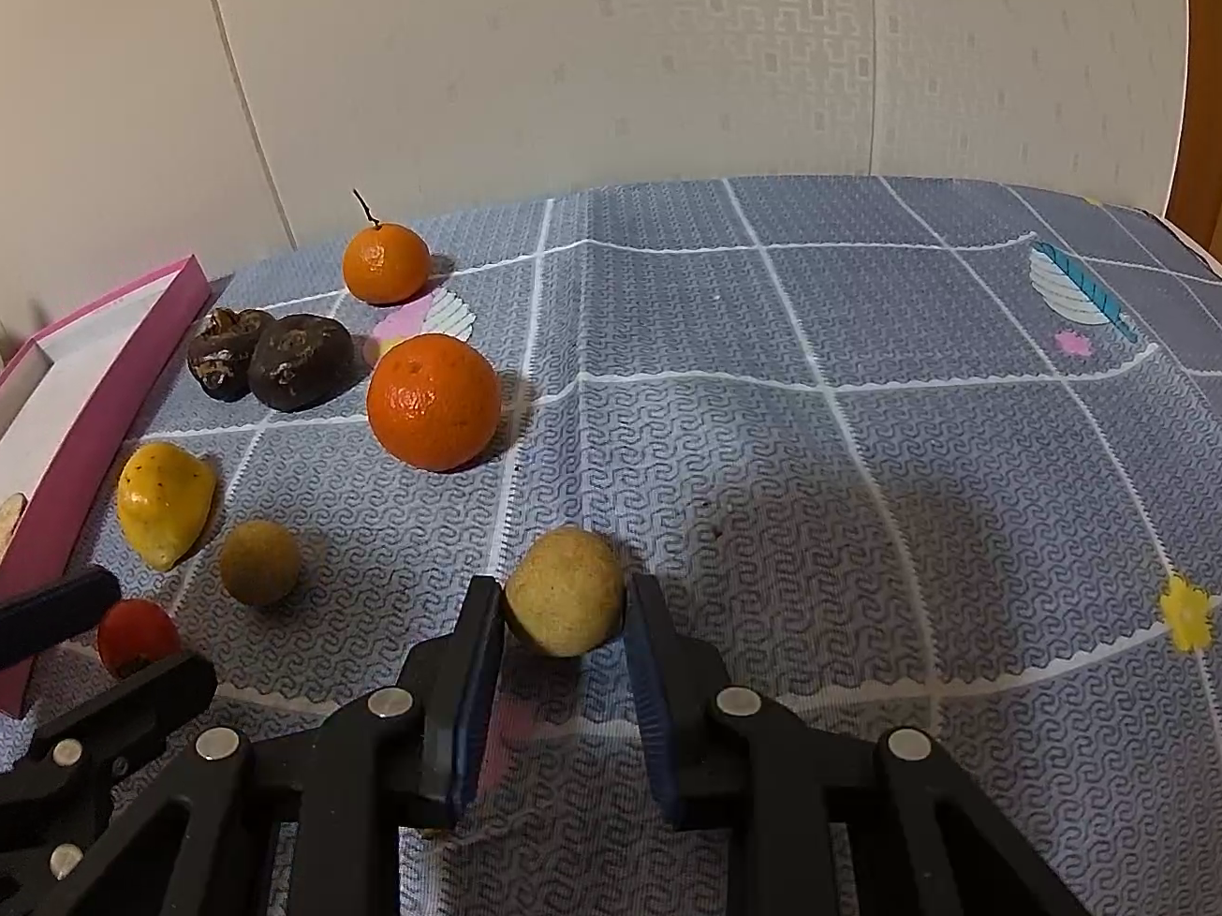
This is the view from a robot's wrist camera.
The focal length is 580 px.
If someone meant to list the red cherry tomato at (134, 632) and the small tan round fruit at (566, 581) from right to left but mistakenly went left to right, which would they name first, the red cherry tomato at (134, 632) or the small tan round fruit at (566, 581)? -> the red cherry tomato
Suppose a light puff of air blows the small tan round fruit at (566, 581) slightly toward the camera's left. Do the small tan round fruit at (566, 581) and the red cherry tomato at (134, 632) end up closer together or further apart? -> closer together
If the image were cropped to keep only x >= width / 2, would the yellow fruit at (165, 488) be cut out? -> yes
